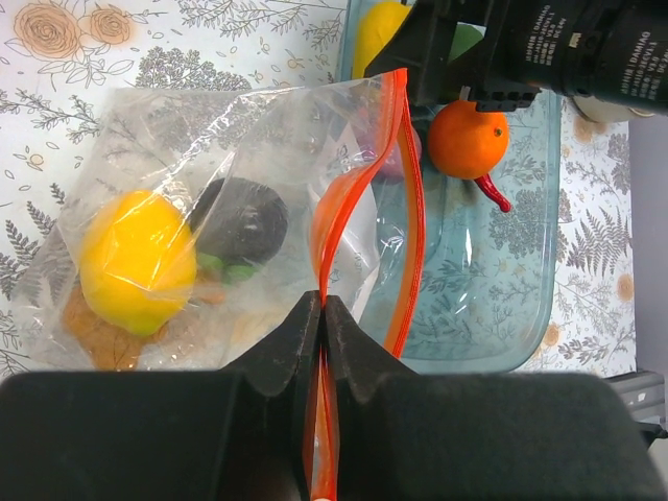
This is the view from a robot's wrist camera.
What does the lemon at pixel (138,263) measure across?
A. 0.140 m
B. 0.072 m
B
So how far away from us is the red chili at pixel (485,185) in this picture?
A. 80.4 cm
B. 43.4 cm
B
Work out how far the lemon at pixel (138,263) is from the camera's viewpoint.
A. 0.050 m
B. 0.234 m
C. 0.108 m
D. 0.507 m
B
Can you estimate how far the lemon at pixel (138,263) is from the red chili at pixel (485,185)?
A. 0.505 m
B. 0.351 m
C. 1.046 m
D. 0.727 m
B
